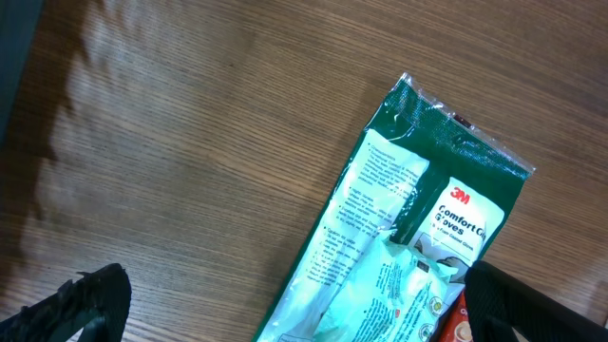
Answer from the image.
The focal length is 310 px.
**Left/right offset of the packet located at (429, 184) with respect to the end effector?
A: right: 9.4 cm
B: left: 9.4 cm**
A

**How far must the jaws travel forward to reach the level of the packet located at (429, 184)?
A: 13.1 cm
B: 8.3 cm
C: 3.3 cm
D: 5.3 cm**
A

